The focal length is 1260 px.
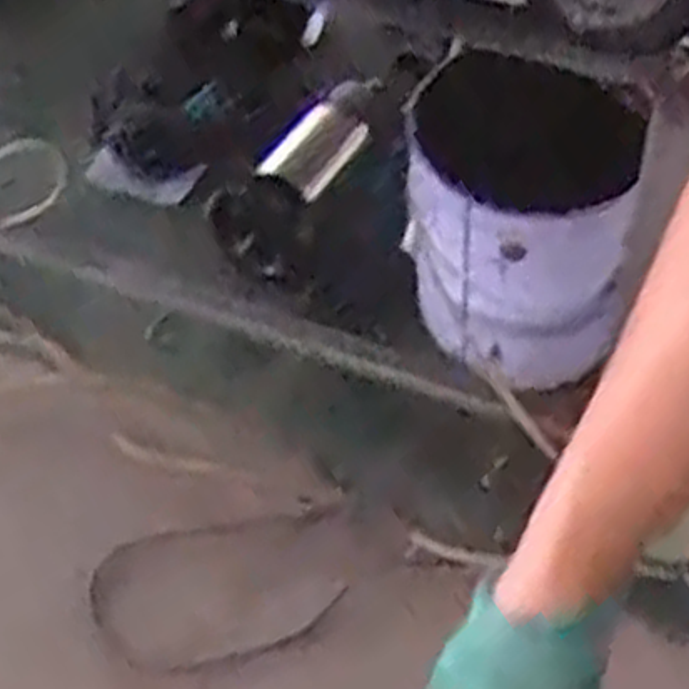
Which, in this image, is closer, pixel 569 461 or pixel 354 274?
pixel 569 461

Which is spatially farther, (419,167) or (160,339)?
(160,339)

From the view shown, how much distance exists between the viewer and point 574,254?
4.754 ft

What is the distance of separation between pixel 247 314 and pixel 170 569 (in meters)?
0.352

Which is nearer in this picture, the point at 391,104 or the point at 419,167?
the point at 419,167

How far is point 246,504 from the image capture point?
5.825 feet

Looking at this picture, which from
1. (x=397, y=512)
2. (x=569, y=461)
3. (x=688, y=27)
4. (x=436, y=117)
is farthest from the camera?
(x=397, y=512)

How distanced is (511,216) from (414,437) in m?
0.351

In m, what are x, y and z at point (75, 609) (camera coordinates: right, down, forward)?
(-0.422, 0.417, 2.024)

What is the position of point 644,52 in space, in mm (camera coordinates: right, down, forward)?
(207, -201, 851)

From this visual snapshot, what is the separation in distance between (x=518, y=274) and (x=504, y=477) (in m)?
0.274

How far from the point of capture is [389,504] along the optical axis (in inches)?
61.52

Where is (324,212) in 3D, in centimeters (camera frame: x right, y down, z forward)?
(-2.8, -18.6, 176.6)

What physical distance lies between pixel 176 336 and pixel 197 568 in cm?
38.1

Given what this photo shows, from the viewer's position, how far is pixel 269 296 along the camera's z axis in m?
1.674

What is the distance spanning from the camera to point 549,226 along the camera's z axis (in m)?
1.414

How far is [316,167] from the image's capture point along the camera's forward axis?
179.5 centimetres

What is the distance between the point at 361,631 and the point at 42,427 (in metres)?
0.566

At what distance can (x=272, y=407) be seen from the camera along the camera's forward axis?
1.831 metres

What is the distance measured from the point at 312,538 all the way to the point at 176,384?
1.187ft

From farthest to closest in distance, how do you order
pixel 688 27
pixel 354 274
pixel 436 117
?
pixel 354 274
pixel 436 117
pixel 688 27

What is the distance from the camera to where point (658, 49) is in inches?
33.54

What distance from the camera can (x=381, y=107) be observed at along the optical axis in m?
1.873
